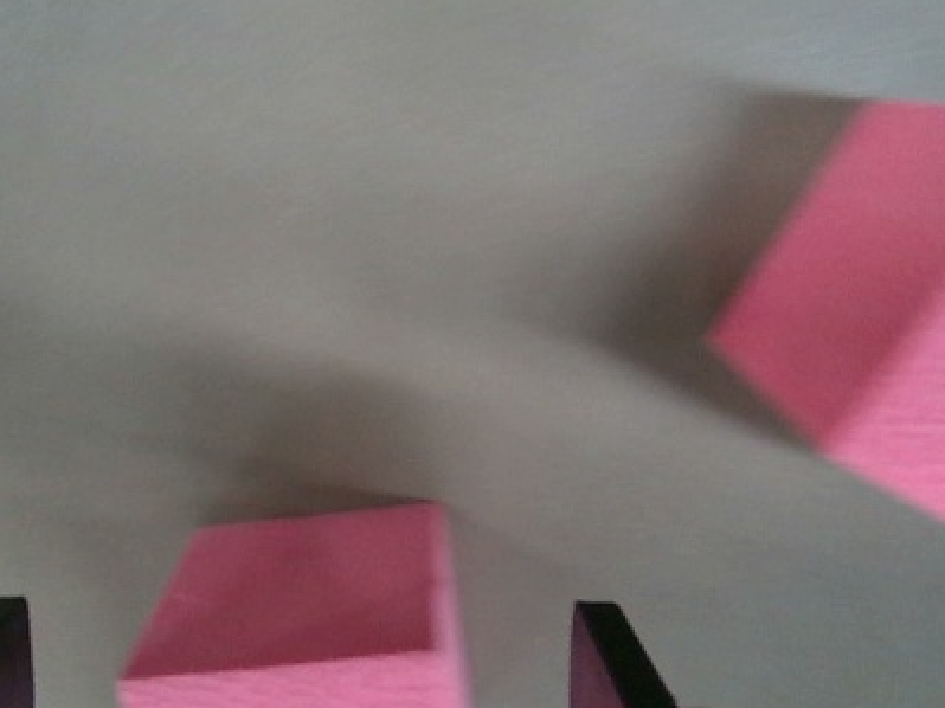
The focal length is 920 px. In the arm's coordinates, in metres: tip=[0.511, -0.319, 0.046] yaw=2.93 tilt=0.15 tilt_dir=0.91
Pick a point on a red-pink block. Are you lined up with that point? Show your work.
Red-pink block: pixel (294, 676)
Spot straight below the gripper: (303, 639)
Error right in the picture ≈ -0.001 m
Error up in the picture ≈ -0.003 m
Picture right, in the arm's axes = (cos(yaw), sin(yaw)) = (cos(2.93), sin(2.93)) = (-0.978, 0.210)
Picture up, in the arm's axes = (-sin(yaw), cos(yaw)) = (-0.210, -0.978)
Move = error right * picture right + error up * picture up = -0.001 * (-0.978, 0.210) + (-0.003) * (-0.210, -0.978) = (0.002, 0.003) m
New position = tip + move = (0.511, -0.319) + (0.002, 0.003) = (0.513, -0.316) m
Distance to move = sqrt(0.002^2 + 0.003^2) = 0.004 m
Lined up (within 0.02 m)? 0.004 < 0.02, so yes
